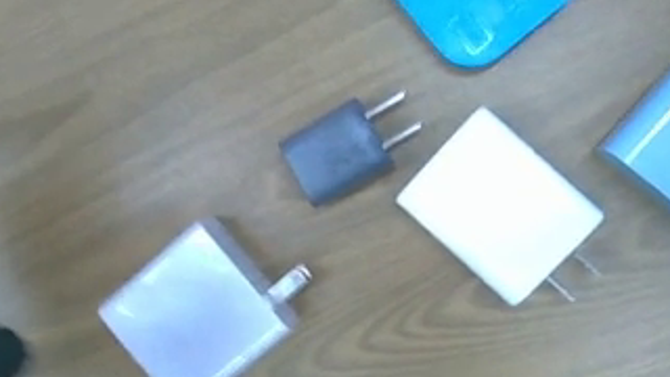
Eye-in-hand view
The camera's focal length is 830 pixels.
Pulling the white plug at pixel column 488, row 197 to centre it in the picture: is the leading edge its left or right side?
Left.

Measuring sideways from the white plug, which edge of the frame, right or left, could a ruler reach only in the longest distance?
Left.

